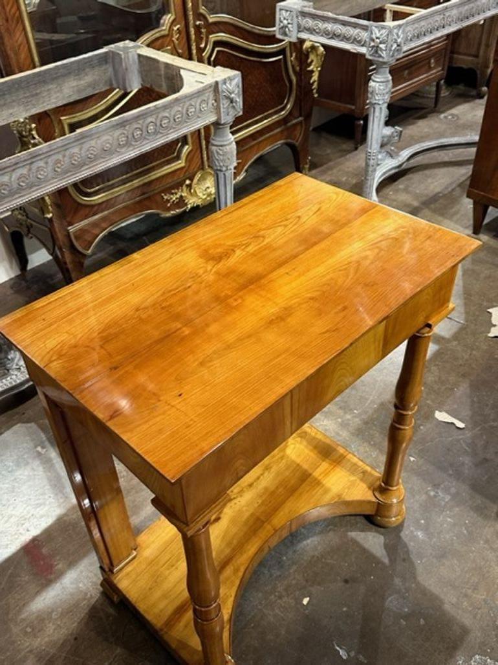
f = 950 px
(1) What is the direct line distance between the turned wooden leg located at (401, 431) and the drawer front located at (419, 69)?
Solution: About 2.70 meters apart.
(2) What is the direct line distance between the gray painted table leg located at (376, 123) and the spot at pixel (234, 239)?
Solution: About 1.48 meters apart.
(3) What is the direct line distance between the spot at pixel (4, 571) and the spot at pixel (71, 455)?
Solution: About 0.59 meters apart.
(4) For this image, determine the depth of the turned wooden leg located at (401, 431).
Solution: Estimated at 2.72 meters.
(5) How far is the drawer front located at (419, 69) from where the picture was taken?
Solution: Approximately 4.84 meters.
